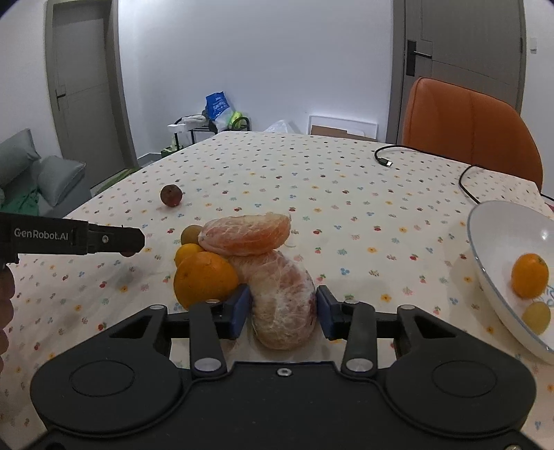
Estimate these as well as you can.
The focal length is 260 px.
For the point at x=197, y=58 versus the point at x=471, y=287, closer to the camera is the point at x=471, y=287.
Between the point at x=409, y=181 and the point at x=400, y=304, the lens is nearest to the point at x=400, y=304.
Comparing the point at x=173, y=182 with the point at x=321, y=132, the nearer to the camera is the point at x=173, y=182.
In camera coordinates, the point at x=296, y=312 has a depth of 5 inches.
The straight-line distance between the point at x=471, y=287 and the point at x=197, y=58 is 89 inches.
